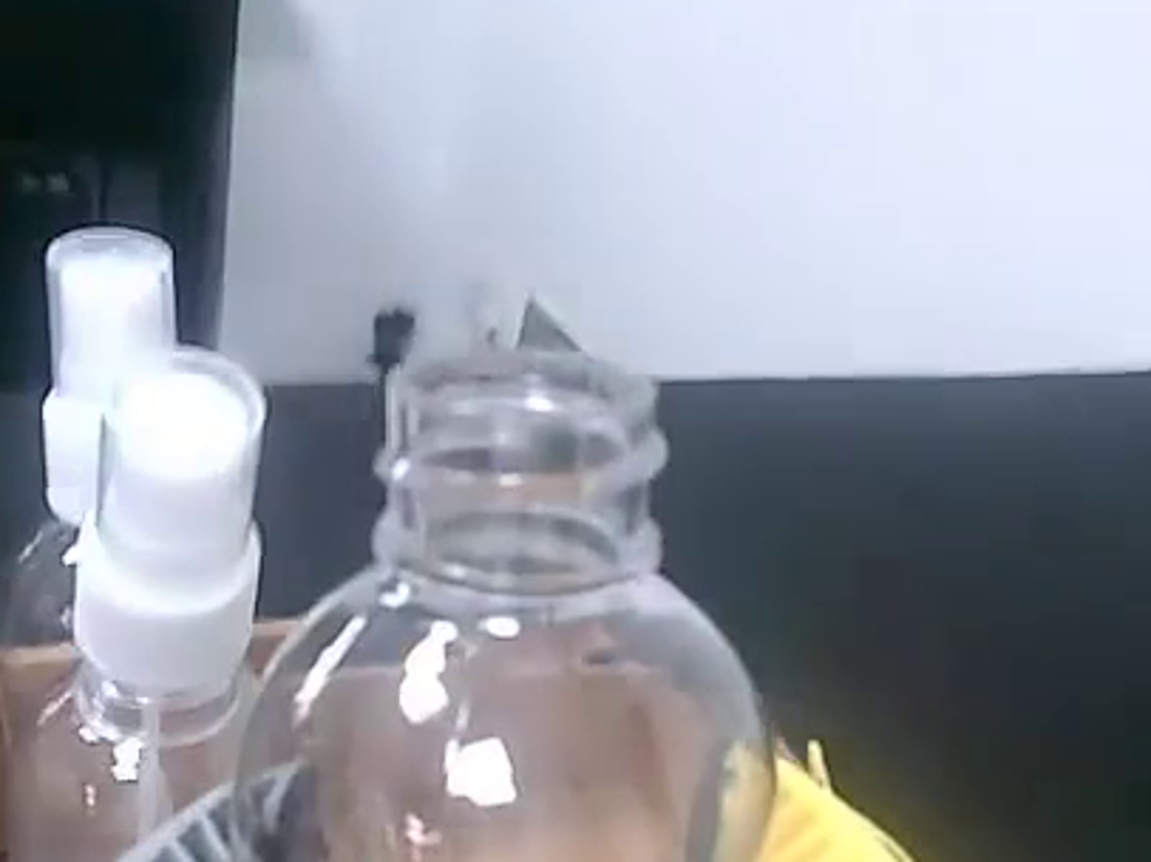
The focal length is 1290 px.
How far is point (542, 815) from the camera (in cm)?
9.2
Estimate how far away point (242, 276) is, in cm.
122.1
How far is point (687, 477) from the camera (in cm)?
52.1
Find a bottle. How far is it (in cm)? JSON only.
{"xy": [508, 778], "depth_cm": 9.2}
